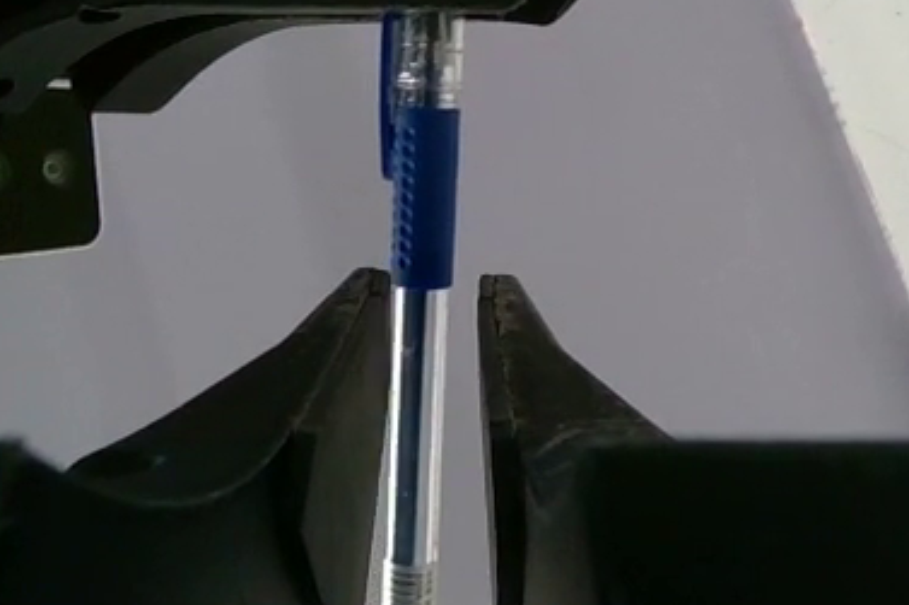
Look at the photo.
Query: Fingertips to the blue pen located at column 423, row 44: how far in cm? Round it.
Result: 4cm
Query: How far away from the viewer does the blue grip located at column 423, row 128 sit in cm? Round it.
Result: 14cm
